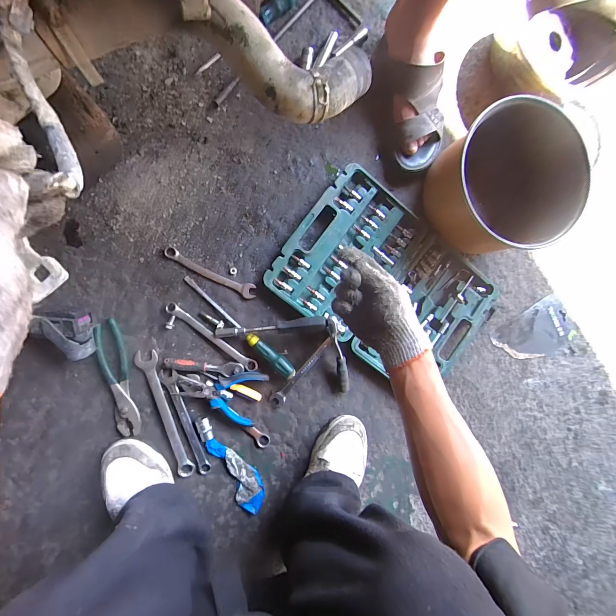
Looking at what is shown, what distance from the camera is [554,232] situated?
1.706 ft

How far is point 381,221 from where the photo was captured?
563mm

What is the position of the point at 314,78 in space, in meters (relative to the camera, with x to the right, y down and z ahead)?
(0.006, -0.214, 0.287)

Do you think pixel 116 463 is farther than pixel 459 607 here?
Yes

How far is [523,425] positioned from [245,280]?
2.135 feet

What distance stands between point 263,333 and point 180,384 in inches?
6.42

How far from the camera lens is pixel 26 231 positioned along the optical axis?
0.823 ft

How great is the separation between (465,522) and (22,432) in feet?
2.14

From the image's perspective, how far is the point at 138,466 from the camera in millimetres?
487

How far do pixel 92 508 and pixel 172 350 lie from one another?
295 millimetres

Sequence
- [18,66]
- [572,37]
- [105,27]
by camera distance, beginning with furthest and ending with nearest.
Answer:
[572,37]
[105,27]
[18,66]

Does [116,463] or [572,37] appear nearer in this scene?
[116,463]

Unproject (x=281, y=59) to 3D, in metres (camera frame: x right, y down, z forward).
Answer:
(-0.024, -0.227, 0.281)

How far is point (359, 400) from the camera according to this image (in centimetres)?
59.0

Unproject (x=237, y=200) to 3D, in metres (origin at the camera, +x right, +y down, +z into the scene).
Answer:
(-0.124, -0.190, 0.541)

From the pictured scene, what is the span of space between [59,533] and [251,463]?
0.33 metres

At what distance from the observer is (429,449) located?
0.36 m

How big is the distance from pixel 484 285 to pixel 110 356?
0.69 m

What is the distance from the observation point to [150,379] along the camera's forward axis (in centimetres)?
51.9

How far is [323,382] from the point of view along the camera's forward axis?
579mm

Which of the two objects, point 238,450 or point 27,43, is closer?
point 27,43

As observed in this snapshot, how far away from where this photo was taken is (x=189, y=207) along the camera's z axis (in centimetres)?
52.6

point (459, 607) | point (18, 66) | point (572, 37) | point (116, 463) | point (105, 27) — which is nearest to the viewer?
point (459, 607)
